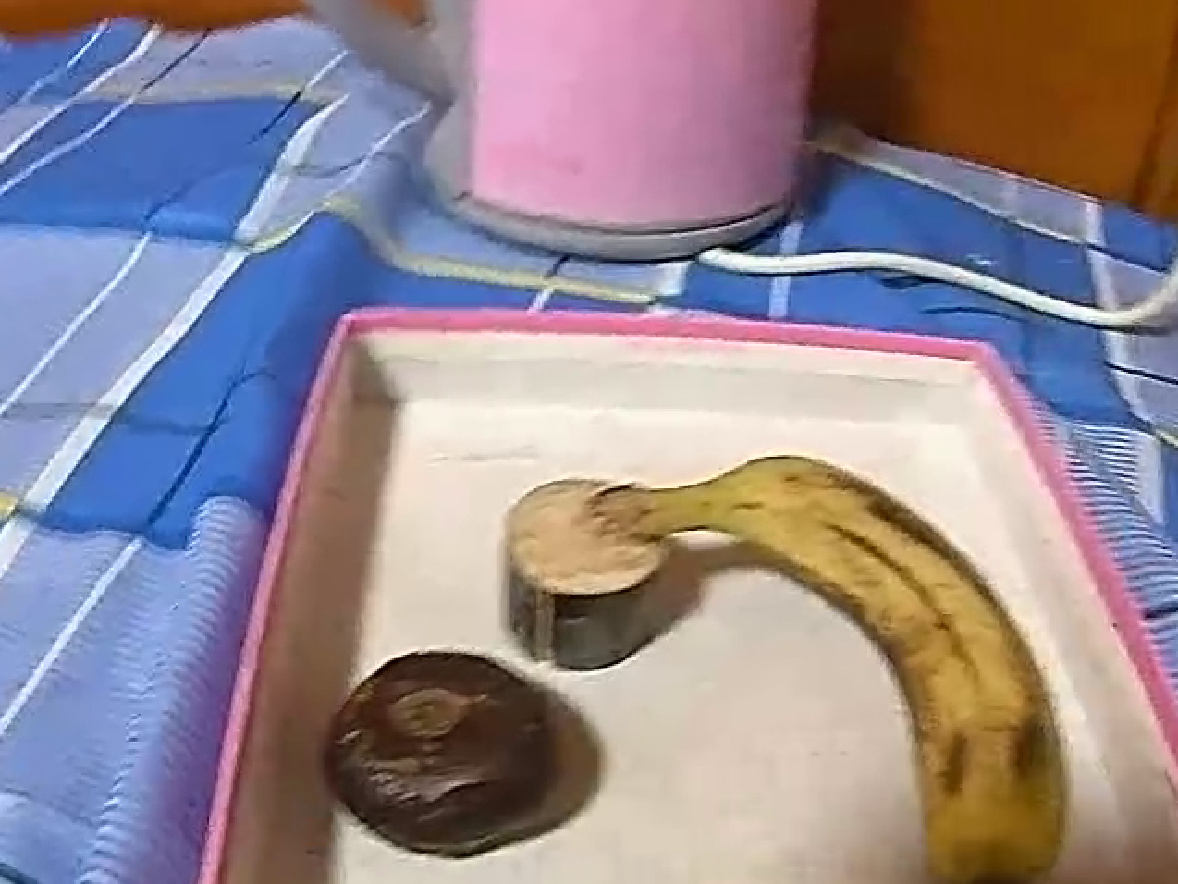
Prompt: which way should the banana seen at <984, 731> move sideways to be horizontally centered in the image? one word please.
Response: Left.

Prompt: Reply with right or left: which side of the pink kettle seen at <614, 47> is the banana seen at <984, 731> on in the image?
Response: Right.

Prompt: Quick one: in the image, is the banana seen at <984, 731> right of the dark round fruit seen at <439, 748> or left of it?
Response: Right.

